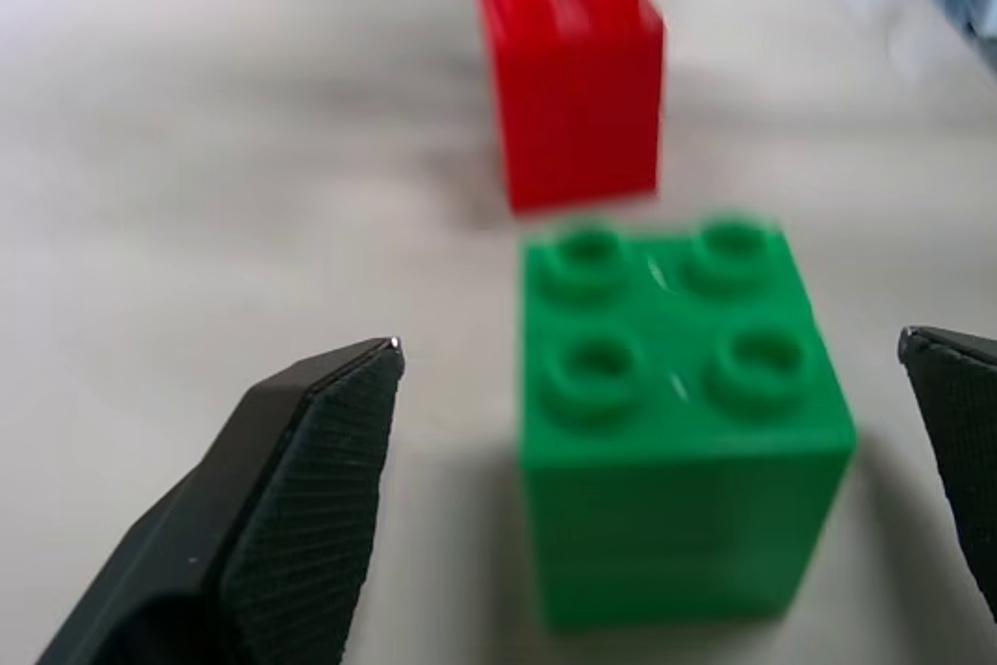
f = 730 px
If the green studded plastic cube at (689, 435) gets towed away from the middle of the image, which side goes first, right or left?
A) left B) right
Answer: B
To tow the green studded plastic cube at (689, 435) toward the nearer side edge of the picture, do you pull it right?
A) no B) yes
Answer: B
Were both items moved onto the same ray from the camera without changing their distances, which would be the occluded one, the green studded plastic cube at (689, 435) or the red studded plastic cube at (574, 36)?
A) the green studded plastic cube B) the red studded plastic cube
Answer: B
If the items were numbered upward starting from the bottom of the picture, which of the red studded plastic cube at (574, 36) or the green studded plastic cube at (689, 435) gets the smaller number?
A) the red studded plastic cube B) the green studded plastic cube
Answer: B
